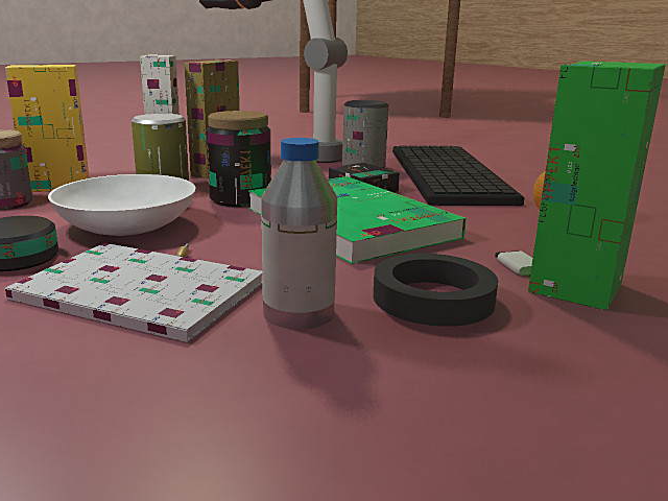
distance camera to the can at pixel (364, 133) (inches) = 40.0
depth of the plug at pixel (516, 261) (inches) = 25.0
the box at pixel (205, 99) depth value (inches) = 36.9
